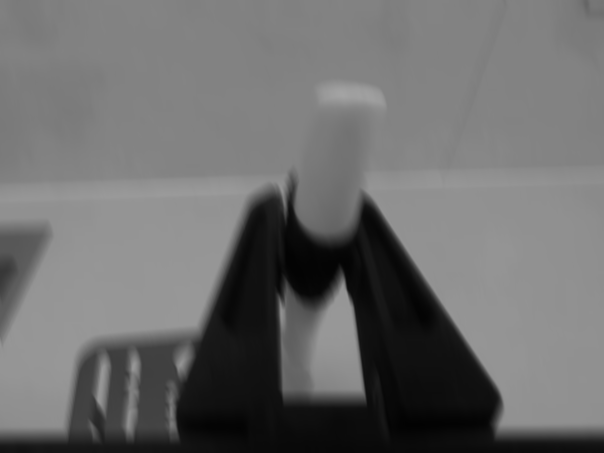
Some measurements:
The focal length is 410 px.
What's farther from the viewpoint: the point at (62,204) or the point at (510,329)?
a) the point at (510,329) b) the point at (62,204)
b) the point at (62,204)

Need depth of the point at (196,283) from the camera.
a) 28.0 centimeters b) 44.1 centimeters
b) 44.1 centimeters

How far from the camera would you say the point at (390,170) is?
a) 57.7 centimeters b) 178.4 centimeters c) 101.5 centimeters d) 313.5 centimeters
a) 57.7 centimeters

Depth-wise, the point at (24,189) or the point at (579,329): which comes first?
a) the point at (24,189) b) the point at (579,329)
b) the point at (579,329)

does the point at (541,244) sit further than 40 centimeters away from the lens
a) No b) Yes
b) Yes

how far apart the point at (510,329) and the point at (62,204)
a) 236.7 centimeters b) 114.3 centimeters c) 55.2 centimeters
c) 55.2 centimeters

